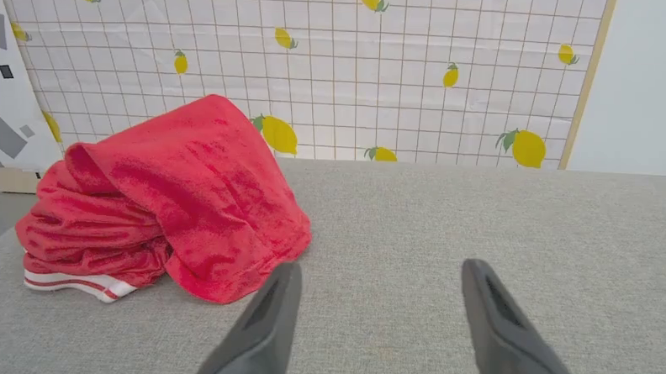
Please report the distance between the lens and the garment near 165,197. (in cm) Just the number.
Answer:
23.9
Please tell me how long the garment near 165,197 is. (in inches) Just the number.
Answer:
6.9
